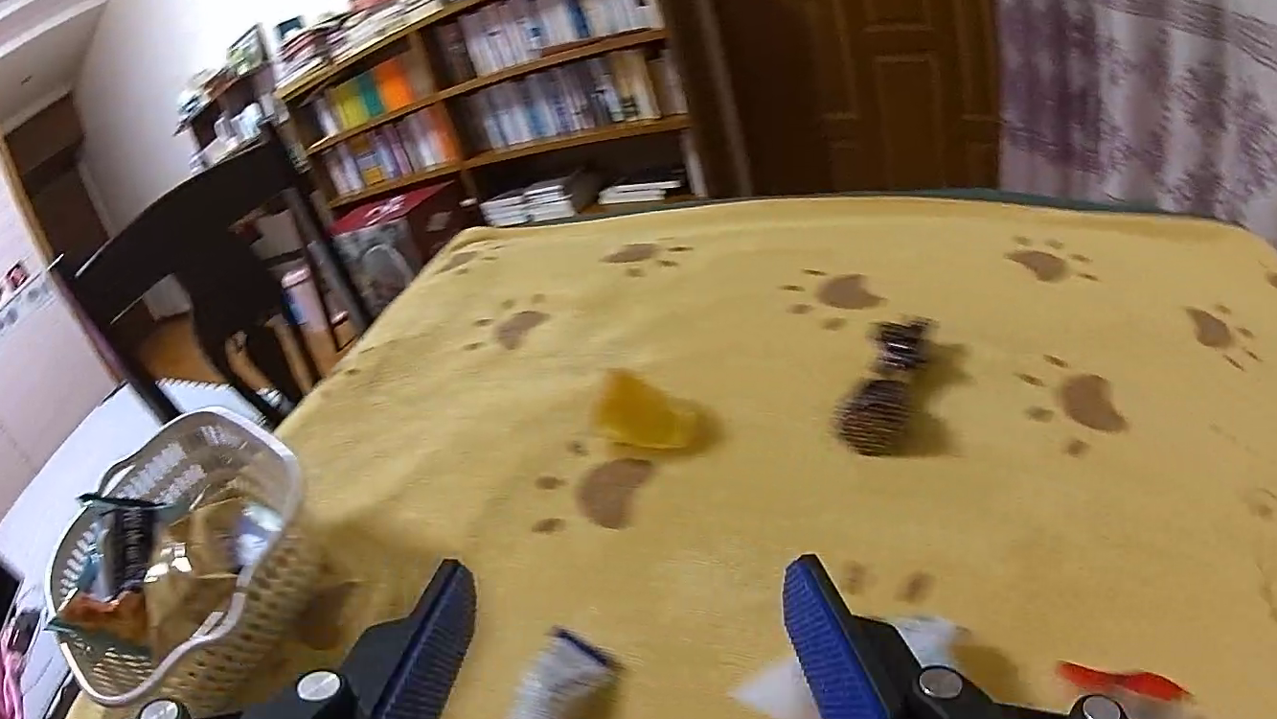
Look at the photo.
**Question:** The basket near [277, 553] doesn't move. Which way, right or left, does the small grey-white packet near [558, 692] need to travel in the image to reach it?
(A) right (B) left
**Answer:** B

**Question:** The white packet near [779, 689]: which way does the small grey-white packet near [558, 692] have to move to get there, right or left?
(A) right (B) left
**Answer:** A

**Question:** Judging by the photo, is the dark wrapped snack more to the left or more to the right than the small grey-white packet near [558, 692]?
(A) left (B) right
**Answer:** B

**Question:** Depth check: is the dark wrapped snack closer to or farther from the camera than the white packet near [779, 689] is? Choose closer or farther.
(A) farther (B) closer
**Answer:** A

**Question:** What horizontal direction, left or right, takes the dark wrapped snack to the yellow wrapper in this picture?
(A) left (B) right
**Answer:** A

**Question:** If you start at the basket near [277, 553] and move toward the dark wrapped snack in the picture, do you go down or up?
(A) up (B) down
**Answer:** A

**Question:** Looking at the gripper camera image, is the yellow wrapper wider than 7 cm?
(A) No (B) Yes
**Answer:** A

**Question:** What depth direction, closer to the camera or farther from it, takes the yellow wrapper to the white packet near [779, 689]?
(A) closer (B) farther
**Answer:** A

